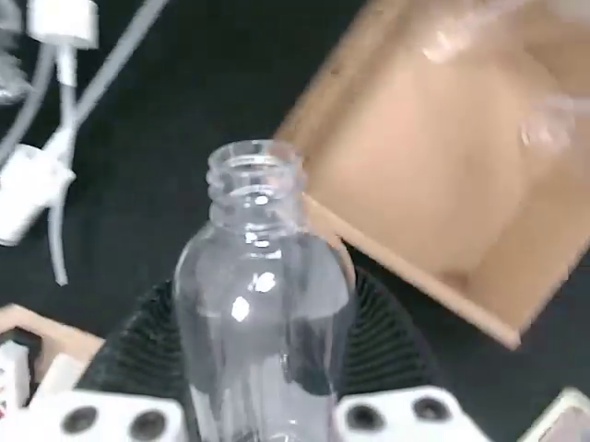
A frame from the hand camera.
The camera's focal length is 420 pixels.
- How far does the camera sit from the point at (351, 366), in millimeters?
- 93 millimeters.
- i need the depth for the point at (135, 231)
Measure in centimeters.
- 21.0 centimeters.
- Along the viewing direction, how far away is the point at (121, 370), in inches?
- 3.4 inches.
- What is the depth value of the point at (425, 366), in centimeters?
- Depth: 8.9 centimeters.
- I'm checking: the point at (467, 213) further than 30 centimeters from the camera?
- No.
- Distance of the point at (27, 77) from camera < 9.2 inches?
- Yes.
